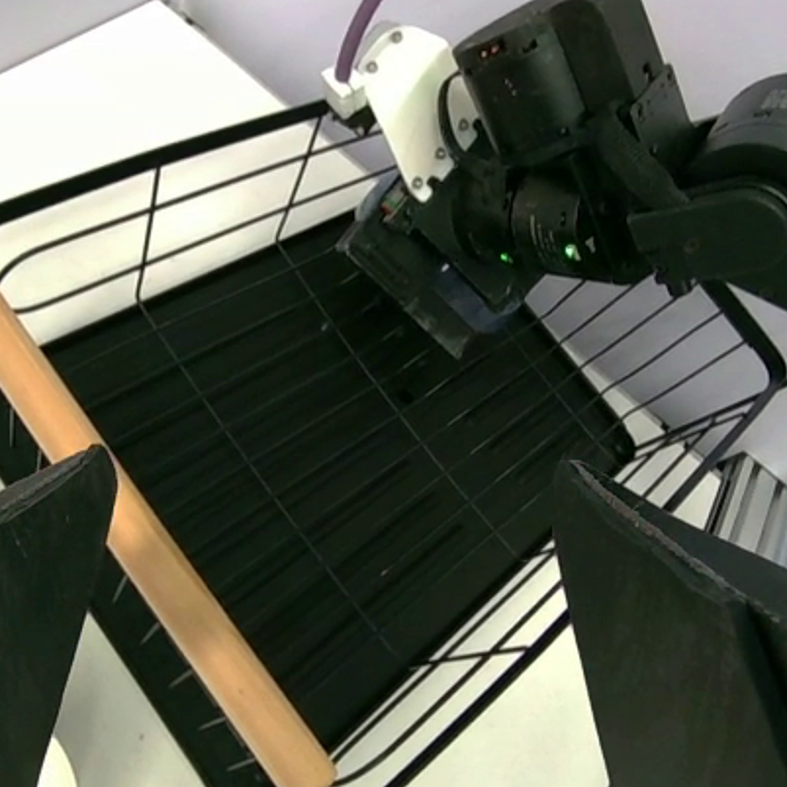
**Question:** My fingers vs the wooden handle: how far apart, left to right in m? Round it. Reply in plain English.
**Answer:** In the left-right direction, the wooden handle is displaced from the claw by 0.06 m left.

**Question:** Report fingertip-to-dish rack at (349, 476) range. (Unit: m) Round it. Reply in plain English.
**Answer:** From the fingertips, the distance to the dish rack comes to 0.38 m.

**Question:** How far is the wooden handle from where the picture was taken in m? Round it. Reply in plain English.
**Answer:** The distance between the lens and the wooden handle is 0.26 m.

